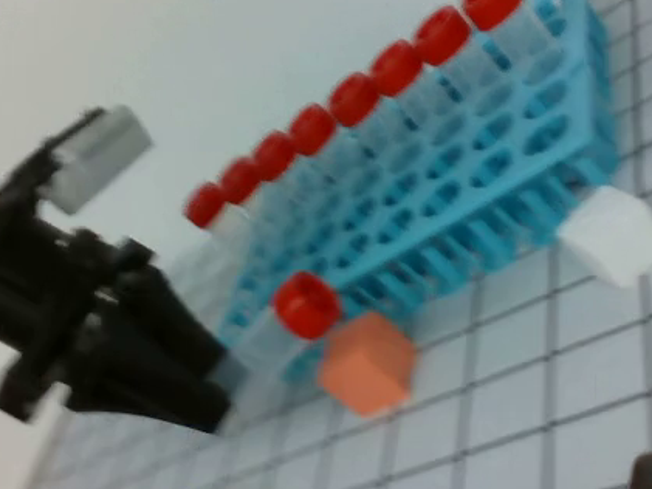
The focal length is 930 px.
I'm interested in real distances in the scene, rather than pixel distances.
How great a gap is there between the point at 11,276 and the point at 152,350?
7.2cm

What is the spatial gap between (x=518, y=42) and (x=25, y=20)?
411 mm

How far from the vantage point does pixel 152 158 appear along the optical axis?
80.1 cm

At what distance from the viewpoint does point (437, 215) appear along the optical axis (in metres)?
0.481

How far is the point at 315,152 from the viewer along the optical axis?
1.803 ft

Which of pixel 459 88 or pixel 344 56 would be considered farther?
pixel 344 56

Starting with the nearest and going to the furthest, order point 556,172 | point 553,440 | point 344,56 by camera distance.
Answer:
point 553,440 → point 556,172 → point 344,56

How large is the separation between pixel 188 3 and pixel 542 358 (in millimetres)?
398

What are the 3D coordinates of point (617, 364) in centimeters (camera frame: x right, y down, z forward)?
(12.3, 5.1, 39.8)

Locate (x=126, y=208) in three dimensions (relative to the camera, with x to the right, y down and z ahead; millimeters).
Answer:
(-182, -33, 852)

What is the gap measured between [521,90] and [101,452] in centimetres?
44.6

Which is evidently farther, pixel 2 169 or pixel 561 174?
pixel 2 169

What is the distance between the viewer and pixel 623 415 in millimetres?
379

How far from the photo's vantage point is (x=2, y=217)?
40.4 cm

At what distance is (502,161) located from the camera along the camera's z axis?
1.577 ft

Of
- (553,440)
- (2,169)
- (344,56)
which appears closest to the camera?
(553,440)

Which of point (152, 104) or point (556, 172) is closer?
point (556, 172)

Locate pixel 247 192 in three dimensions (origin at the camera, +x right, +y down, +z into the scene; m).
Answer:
(-0.049, -0.032, 0.580)

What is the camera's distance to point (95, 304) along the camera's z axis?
1.412 feet

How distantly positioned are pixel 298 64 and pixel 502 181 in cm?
29.2

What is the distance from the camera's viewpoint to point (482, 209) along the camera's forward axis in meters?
0.467

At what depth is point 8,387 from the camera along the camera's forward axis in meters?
0.423

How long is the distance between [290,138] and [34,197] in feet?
0.584
